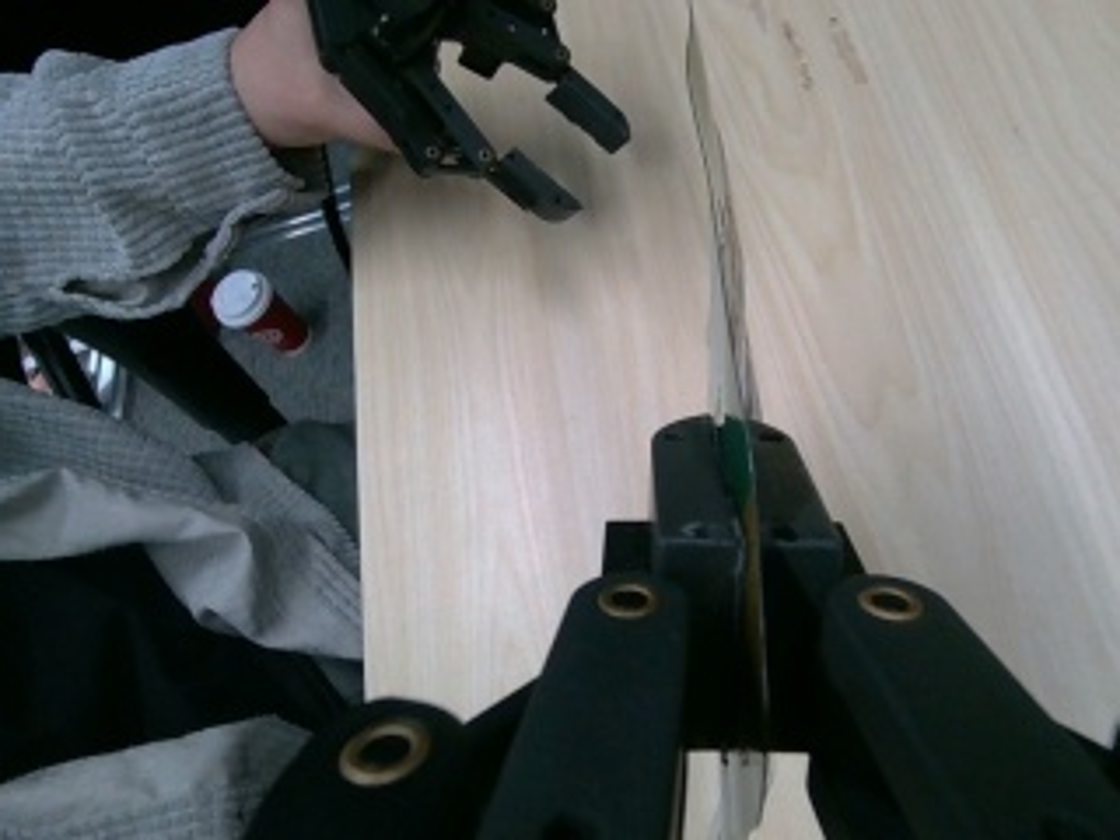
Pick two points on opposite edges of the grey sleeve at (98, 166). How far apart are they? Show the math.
Physical size: about 12.4 cm
Endpoints: (82, 56), (120, 315)
Apparent size = sqrt((120 - 82)^2 + (315 - 56)^2) = 262 px
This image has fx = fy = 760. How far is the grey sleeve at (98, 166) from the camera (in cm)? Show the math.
Depth = focal length * physical size / apparent size = 760 * 12.4 / 262 = 36.0 cm
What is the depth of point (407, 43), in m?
0.308
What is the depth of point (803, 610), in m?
0.077
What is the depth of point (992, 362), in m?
0.318
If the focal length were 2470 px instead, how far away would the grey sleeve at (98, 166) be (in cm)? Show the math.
Depth = focal length * physical size / apparent size = 2470 * 12.4 / 262 = 116.9 cm
